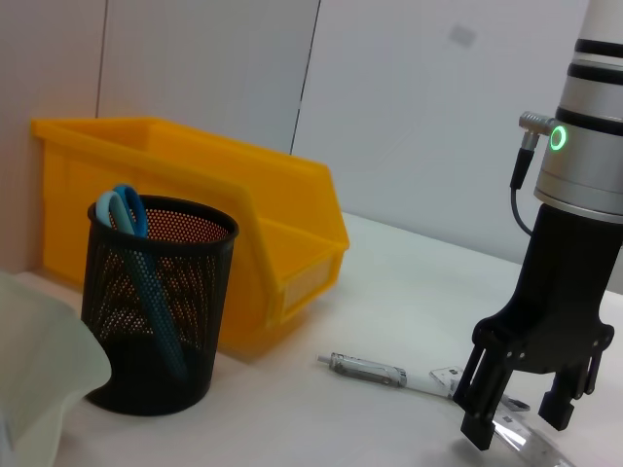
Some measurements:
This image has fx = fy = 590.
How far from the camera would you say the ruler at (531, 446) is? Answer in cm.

36.8 centimetres

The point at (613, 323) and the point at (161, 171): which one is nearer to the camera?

the point at (161, 171)

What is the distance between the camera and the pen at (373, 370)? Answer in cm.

41.4 centimetres

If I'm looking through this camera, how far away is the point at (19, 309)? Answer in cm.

32.0 centimetres

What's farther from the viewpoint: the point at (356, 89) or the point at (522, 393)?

the point at (356, 89)

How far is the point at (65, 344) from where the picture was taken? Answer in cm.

28.9 centimetres

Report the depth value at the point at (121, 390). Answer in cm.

32.5 centimetres

